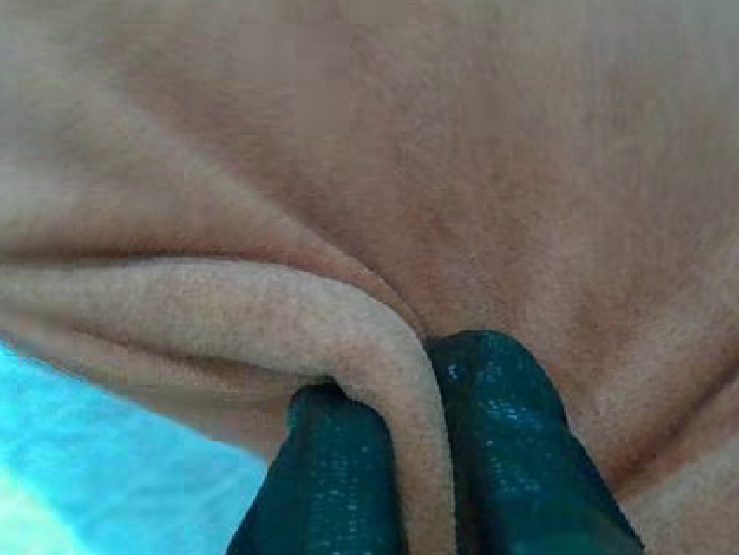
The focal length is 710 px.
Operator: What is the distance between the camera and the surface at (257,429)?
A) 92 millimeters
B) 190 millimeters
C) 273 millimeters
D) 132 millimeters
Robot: A
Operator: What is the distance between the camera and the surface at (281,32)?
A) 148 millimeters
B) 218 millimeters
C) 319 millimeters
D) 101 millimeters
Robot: D
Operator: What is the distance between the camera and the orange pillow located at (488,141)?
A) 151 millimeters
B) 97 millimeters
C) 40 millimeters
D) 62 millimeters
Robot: B
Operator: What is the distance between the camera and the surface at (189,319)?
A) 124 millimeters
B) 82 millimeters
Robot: B
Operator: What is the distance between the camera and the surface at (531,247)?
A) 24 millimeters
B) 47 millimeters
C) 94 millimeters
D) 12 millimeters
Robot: C
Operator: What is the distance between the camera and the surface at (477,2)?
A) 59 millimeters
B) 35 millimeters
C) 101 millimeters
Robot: C
